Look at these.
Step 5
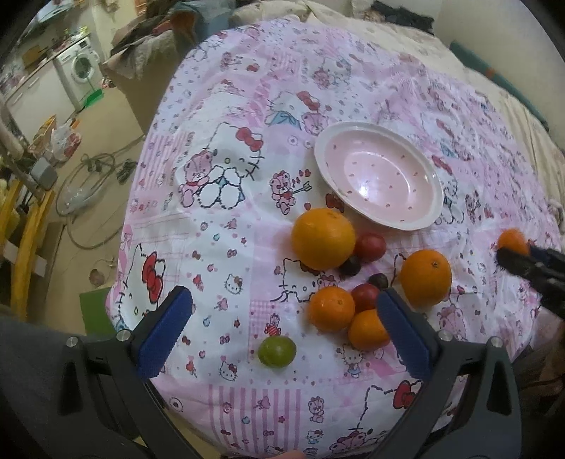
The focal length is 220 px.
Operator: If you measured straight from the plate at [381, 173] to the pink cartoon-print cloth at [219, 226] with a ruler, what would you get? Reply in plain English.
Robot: Roughly 23.7 cm in a straight line.
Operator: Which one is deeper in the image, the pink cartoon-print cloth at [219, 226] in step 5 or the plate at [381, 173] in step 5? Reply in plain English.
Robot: The plate lies farther out.
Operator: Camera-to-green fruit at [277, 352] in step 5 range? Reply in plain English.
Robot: I'd say 15.5 cm.
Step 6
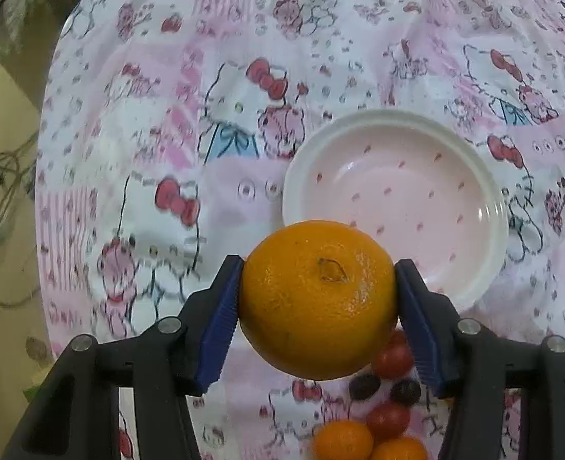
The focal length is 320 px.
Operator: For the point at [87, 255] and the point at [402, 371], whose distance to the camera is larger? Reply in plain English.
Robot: It would be the point at [87, 255].
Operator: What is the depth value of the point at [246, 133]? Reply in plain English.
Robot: Maybe 27.6 cm.
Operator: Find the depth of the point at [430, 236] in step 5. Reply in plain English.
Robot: I'd estimate 23.9 cm.
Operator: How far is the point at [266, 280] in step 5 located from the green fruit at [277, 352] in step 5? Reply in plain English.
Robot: That's roughly 6.9 cm.
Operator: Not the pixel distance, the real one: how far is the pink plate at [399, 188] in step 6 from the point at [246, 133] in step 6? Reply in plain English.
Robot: roughly 14.9 cm
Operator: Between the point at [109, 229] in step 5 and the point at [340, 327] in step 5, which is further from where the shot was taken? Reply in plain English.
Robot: It would be the point at [109, 229] in step 5.
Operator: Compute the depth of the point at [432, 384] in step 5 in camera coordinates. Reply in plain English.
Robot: That's 3.9 cm.
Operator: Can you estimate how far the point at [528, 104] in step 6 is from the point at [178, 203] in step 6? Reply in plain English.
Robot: Around 41.2 cm, point to point.
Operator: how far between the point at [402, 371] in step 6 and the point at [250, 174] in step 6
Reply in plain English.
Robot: They're about 19.8 cm apart.
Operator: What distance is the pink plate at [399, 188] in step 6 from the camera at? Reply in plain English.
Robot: 27.3 cm.
